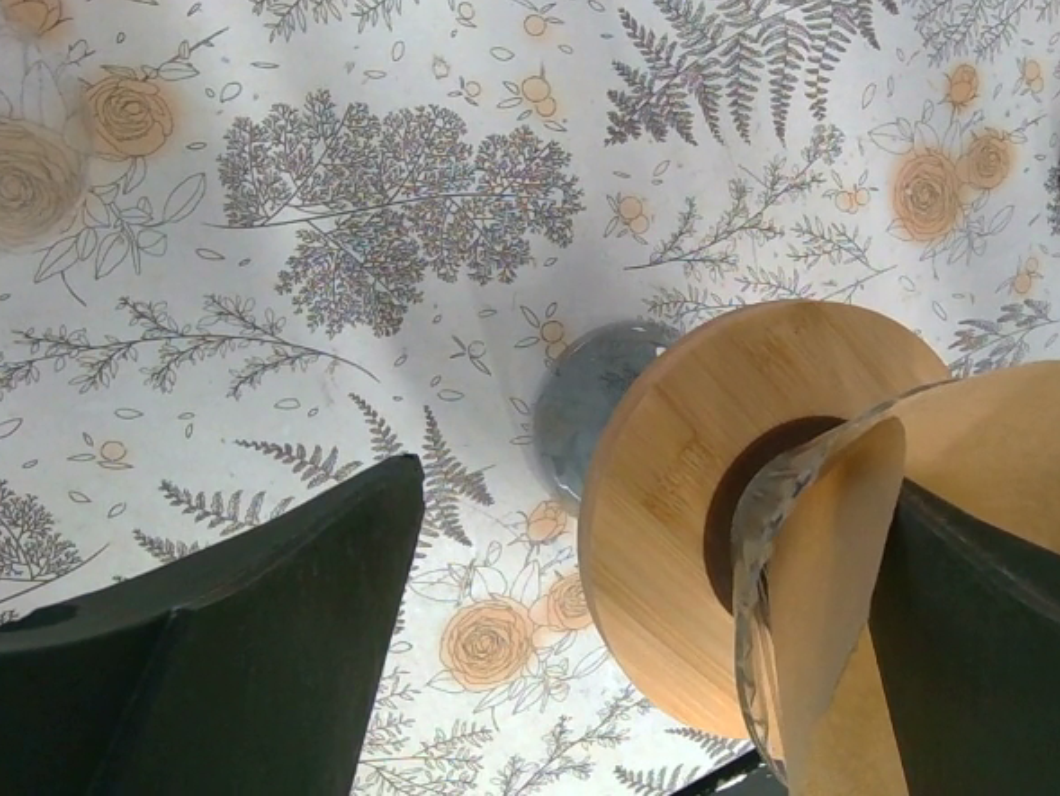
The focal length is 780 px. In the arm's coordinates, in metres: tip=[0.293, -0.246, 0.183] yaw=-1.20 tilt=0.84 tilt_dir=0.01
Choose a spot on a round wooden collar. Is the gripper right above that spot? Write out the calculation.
Round wooden collar: at (787, 364)
Where the gripper would land: (480, 374)
Offset right in the picture: about 0.052 m
Offset up in the picture: about 0.016 m
Picture right, in the arm's axes = (cos(yaw), sin(yaw)) = (cos(-1.20), sin(-1.20)) = (0.362, -0.932)
Picture up, in the arm's axes = (-sin(yaw), cos(yaw)) = (0.932, 0.362)
Move = offset right * picture right + offset up * picture up = 0.052 * (0.362, -0.932) + 0.016 * (0.932, 0.362) = (0.034, -0.043) m
New position = tip + move = (0.293, -0.246) + (0.034, -0.043) = (0.327, -0.289) m
Distance to move = sqrt(0.034^2 + (-0.043)^2) = 0.055 m
Lined up (within 0.02 m)? 0.055 >= 0.02, so no
